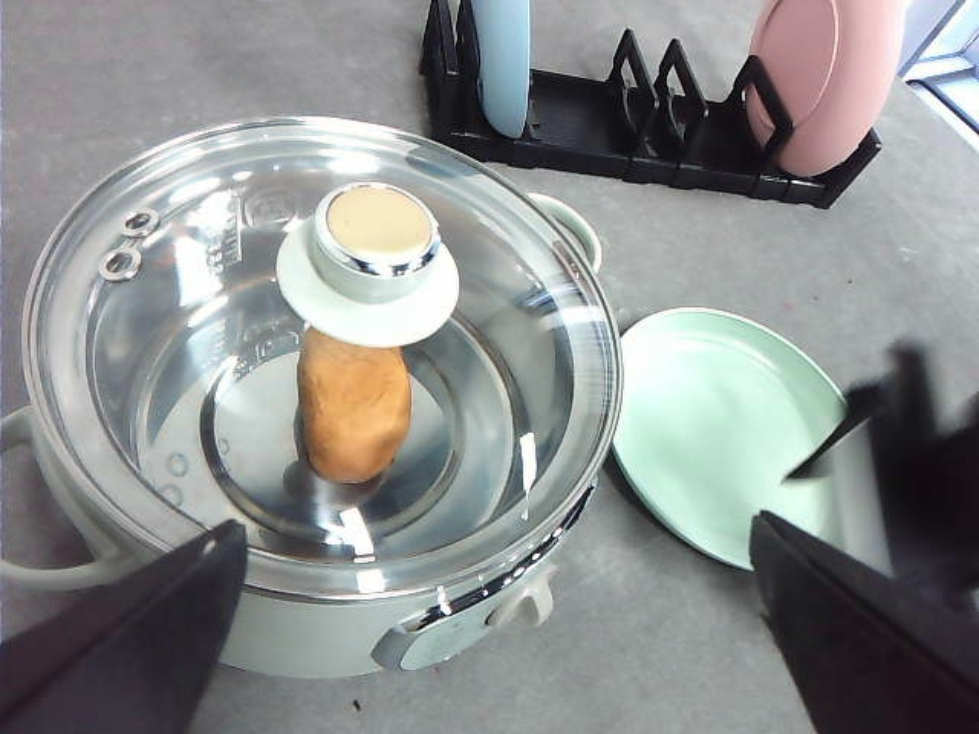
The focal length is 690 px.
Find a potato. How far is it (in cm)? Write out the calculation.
Position in the image: (355, 407)
Edges: (298, 404), (410, 410)
Apparent span = √((410 − 298)² + (410 − 404)²) = 112 px
Actual span ≈ 5.3 cm
Depth = focal length × actual span / apparent span = 690 × 5.3 / 112 = 32.7 cm
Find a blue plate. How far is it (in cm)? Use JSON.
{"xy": [502, 61], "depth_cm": 49.0}
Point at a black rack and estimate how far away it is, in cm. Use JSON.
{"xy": [643, 129], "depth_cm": 61.2}
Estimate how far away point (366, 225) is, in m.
0.257
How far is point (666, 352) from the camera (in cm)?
53.4
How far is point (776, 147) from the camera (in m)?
0.638
